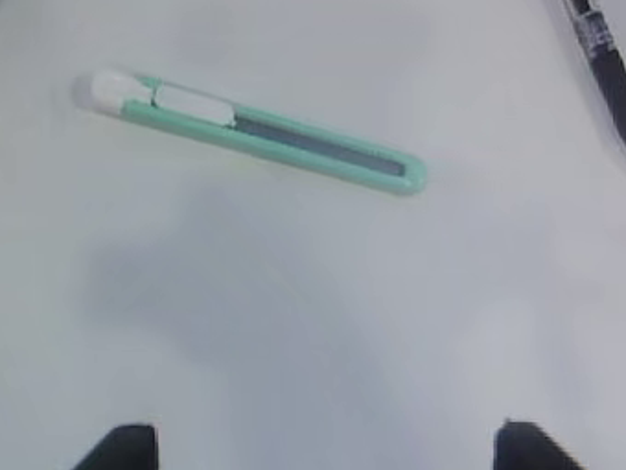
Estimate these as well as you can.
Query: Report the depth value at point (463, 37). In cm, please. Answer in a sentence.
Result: Seen from the camera, point (463, 37) lies at a depth of 38 centimeters.
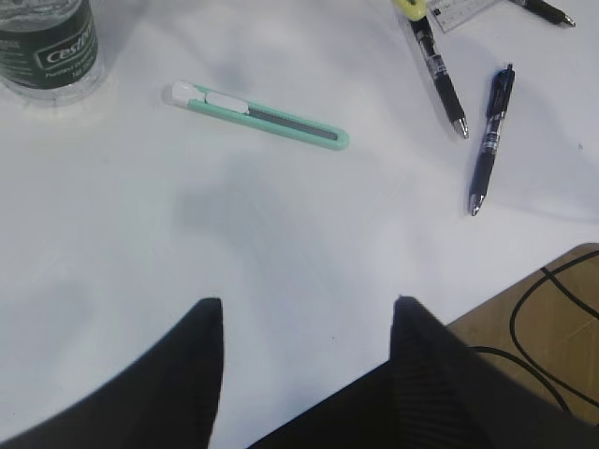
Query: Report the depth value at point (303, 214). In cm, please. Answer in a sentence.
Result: Seen from the camera, point (303, 214) lies at a depth of 32 centimeters.
